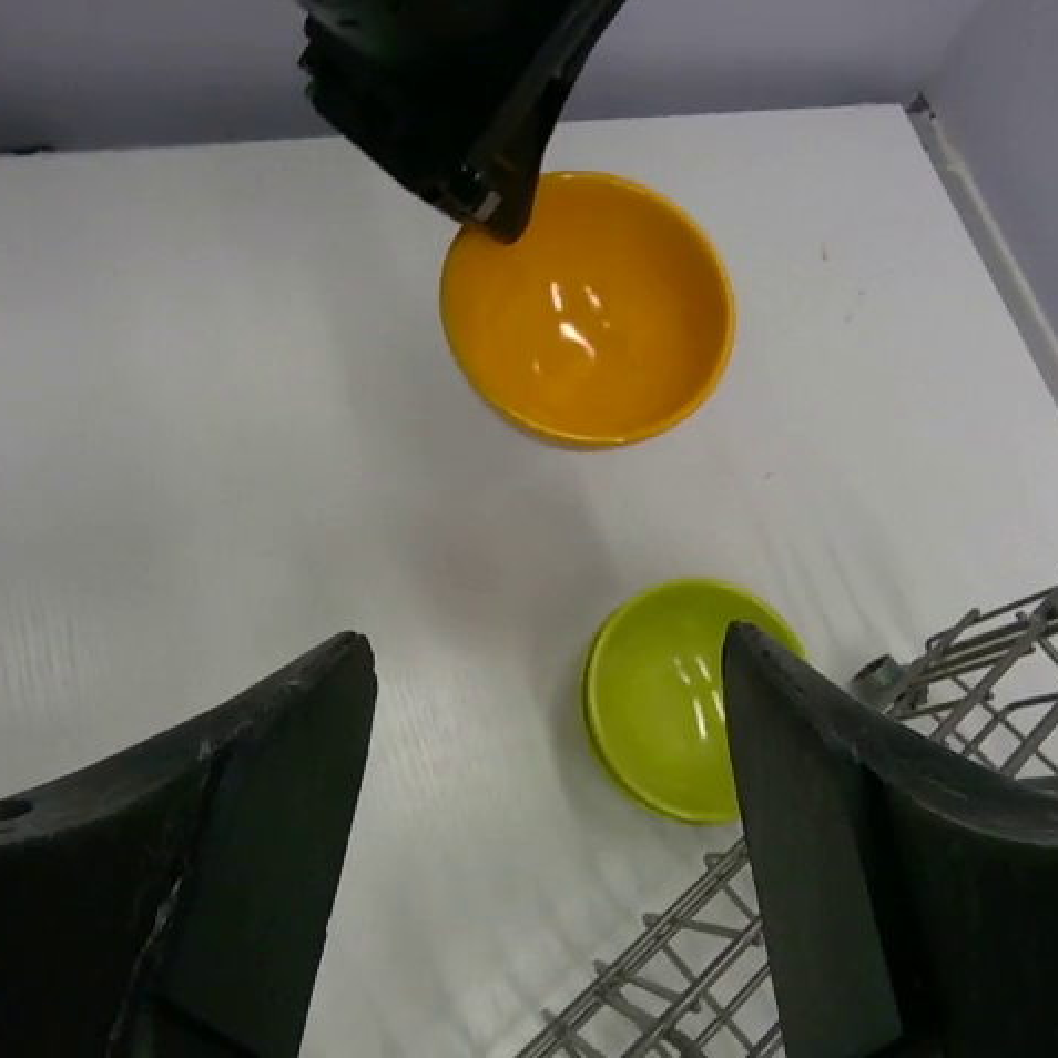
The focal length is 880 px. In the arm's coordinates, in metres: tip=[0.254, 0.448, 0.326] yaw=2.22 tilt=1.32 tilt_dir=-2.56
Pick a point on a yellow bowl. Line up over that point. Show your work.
Yellow bowl: at (586, 327)
Where the gripper would land: (409, 836)
Gap right in the image ~ 0.046 m
Gap up in the image ~ 0.186 m
Image right, in the arm's axes = (cos(yaw), sin(yaw)) = (cos(2.22), sin(2.22)) = (-0.605, 0.797)
Image up, in the arm's axes = (-sin(yaw), cos(yaw)) = (-0.797, -0.605)
Move = gap right * image right + gap up * image up = 0.046 * (-0.605, 0.797) + 0.186 * (-0.797, -0.605) = (-0.176, -0.076) m
Goal = tip + move = (0.254, 0.448) + (-0.176, -0.076) = (0.078, 0.372) m
Distance to move = sqrt((-0.176)**2 + (-0.076)**2) = 0.192 m
Lined up before the move (within 0.02 m)? 0.192 >= 0.02, so no
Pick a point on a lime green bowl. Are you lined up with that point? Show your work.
Lime green bowl: at (655, 719)
Where the gripper would land: (409, 836)
Gap right in the image ~ 0.113 m
Gap up in the image ~ 0.054 m
Image right, in the arm's axes = (cos(yaw), sin(yaw)) = (cos(2.22), sin(2.22)) = (-0.605, 0.797)
Image up, in the arm's axes = (-sin(yaw), cos(yaw)) = (-0.797, -0.605)
Move = gap right * image right + gap up * image up = 0.113 * (-0.605, 0.797) + 0.054 * (-0.797, -0.605) = (-0.111, 0.057) m
Goal = tip + move = (0.254, 0.448) + (-0.111, 0.057) = (0.143, 0.505) m
Distance to move = sqrt((-0.111)**2 + 0.057**2) = 0.125 m
Lined up (within 0.02 m)? 0.125 >= 0.02, so no
